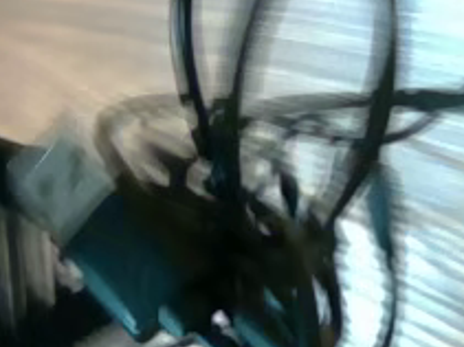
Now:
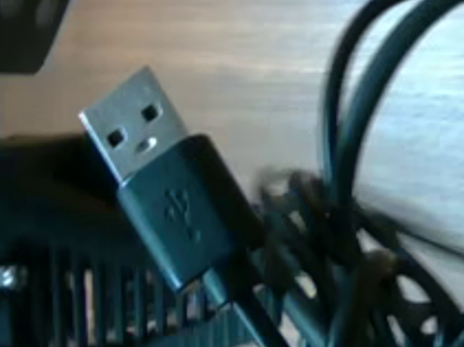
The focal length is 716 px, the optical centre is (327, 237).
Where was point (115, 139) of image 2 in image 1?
moved
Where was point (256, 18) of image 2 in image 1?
out of view
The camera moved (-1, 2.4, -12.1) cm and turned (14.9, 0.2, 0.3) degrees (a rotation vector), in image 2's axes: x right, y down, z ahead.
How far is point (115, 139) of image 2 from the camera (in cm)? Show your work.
Match in image 1: it moved, so can't triangulate
Estimated depth ~ 11.2 cm
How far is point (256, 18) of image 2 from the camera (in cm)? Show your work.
Match in image 1: out of view, so can't triangulate
Estimated depth ~ 49.5 cm
